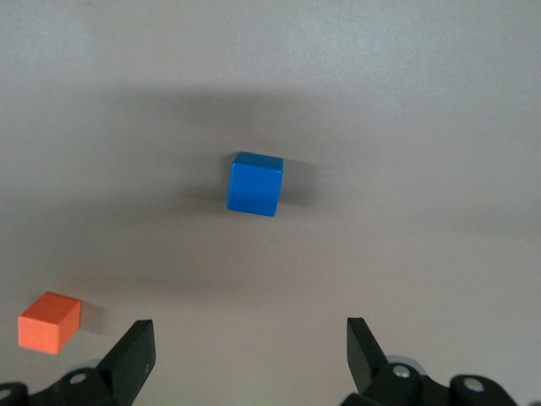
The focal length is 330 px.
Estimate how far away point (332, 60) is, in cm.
31.9
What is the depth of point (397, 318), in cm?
42.8
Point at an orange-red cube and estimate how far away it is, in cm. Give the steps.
Location: (50, 321)
Edge pixels: (19, 315), (77, 330)
Size in pixels = √((77 - 19)² + (330 - 315)²) = 60 px
Actual size ≈ 7.4 cm
Distance from the camera = focal length × actual size / size in pixels = 330 × 7.4 / 60 = 40.7 cm
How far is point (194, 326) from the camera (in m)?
0.45
